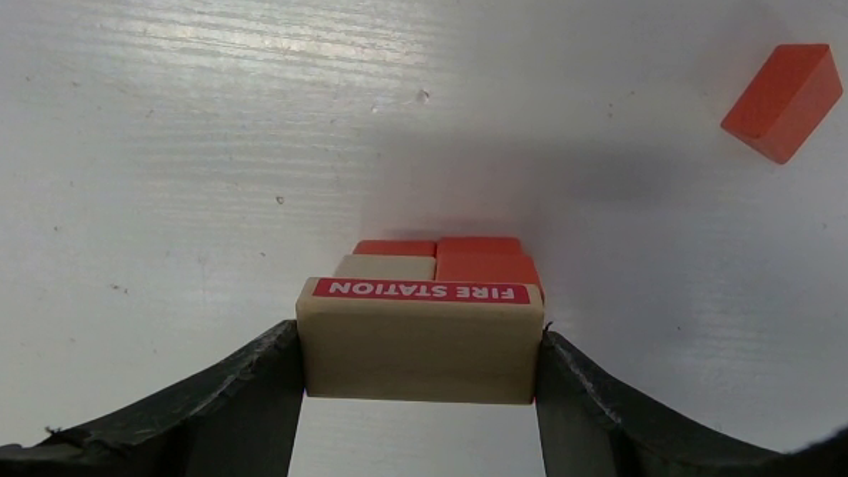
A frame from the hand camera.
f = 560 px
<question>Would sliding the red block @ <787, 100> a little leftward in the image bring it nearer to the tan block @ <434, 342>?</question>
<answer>yes</answer>
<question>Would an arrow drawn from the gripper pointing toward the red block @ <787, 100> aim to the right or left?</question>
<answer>right</answer>
